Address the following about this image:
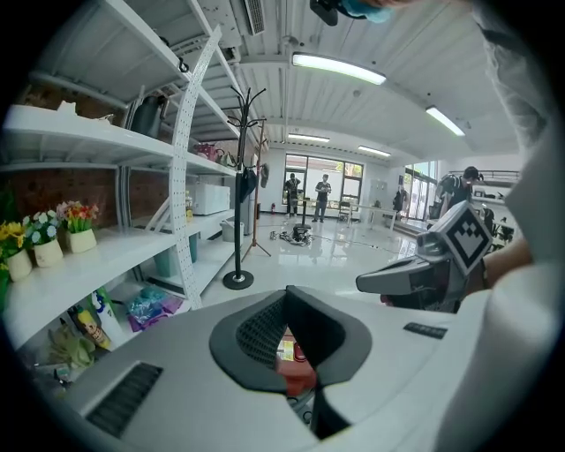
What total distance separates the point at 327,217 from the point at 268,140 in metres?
3.770

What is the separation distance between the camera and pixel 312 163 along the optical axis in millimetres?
4722

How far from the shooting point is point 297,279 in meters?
1.314

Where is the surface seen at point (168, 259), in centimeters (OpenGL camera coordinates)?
(-83.6, -25.1, -75.5)

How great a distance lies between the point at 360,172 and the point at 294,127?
3211 mm

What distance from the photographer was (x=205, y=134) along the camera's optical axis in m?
1.151

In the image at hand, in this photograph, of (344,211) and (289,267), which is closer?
(289,267)

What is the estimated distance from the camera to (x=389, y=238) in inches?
121.61

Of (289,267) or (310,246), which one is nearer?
(289,267)

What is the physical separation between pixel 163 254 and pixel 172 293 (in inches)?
11.26

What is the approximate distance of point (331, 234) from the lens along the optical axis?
3107 millimetres

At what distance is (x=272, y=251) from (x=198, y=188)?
1328 mm

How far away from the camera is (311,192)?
4958 mm

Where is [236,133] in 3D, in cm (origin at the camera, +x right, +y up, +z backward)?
(-48.5, 90.4, -113.1)

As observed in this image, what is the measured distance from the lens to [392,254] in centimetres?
202.0

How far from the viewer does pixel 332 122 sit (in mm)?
2871

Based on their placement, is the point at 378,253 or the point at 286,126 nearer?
the point at 378,253

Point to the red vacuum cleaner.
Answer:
[296, 370]
